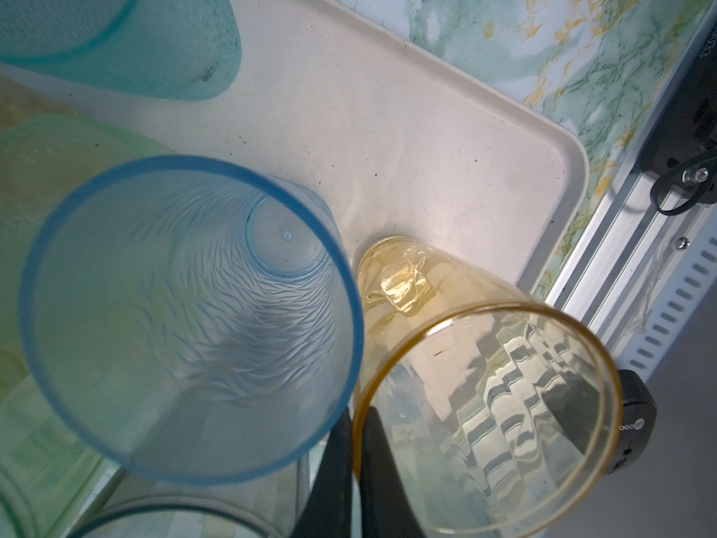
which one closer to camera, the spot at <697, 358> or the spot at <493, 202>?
the spot at <493, 202>
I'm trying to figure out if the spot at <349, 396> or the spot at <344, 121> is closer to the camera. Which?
the spot at <349, 396>
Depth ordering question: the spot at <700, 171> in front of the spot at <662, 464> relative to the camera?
yep
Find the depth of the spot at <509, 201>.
0.216 m
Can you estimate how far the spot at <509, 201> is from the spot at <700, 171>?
0.135 m
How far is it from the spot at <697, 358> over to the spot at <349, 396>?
0.357 m
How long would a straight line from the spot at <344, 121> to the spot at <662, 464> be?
0.419 m
